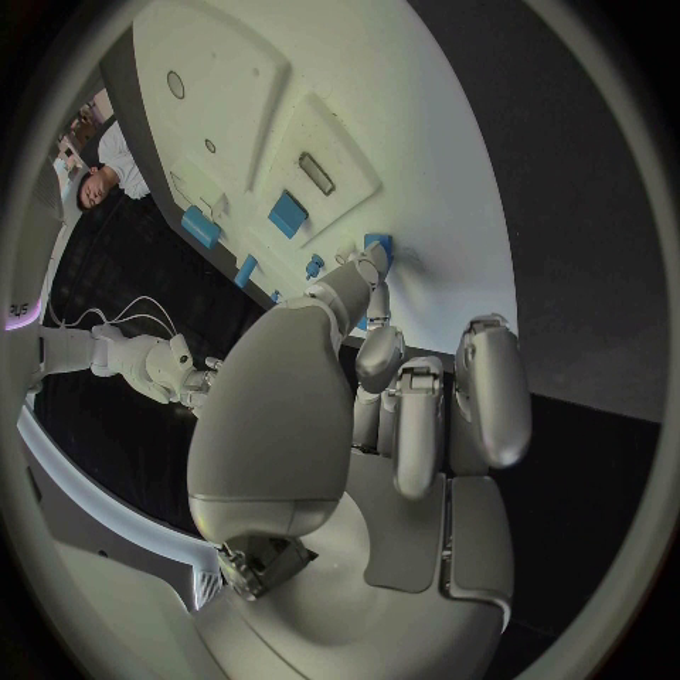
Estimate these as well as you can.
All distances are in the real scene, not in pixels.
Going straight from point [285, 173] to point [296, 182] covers 0.4 inches.
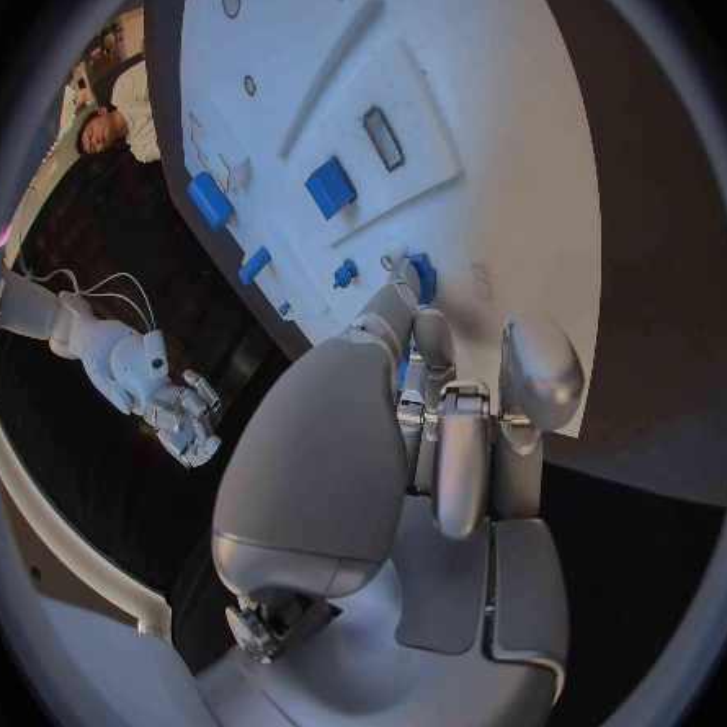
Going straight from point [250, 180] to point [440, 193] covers 7.3 inches.
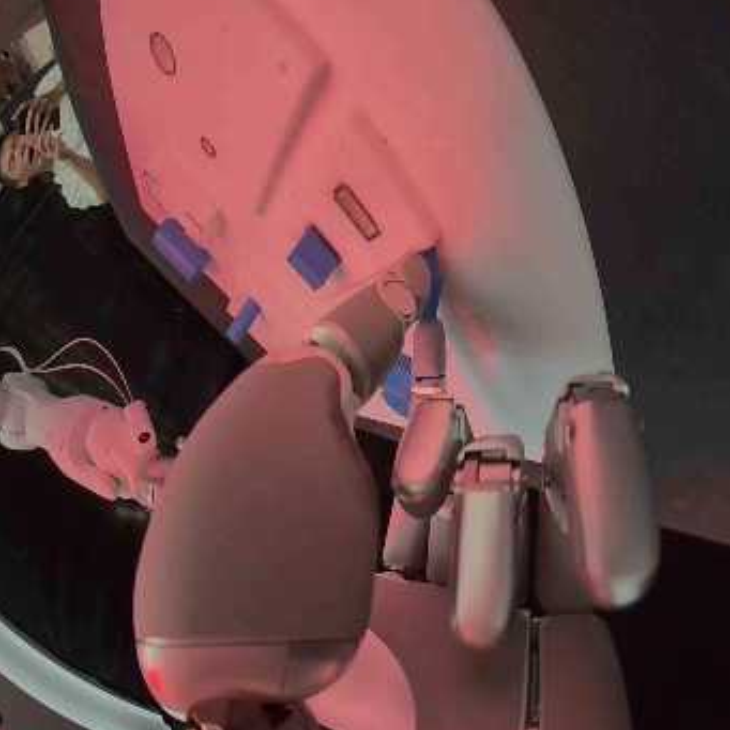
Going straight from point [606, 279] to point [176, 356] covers 56.3 inches.
